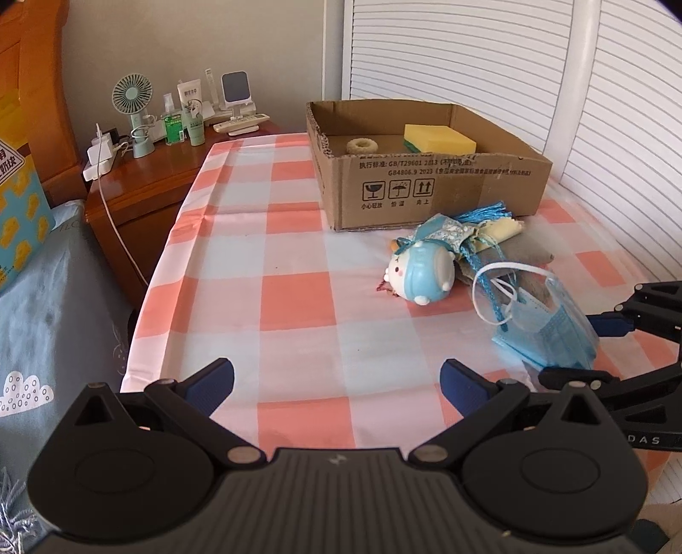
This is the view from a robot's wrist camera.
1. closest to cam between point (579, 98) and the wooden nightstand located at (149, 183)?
point (579, 98)
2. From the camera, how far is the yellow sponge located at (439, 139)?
35.5 cm
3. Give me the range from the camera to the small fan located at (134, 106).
53.5 cm
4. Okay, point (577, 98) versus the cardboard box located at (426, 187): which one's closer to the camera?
the cardboard box located at (426, 187)
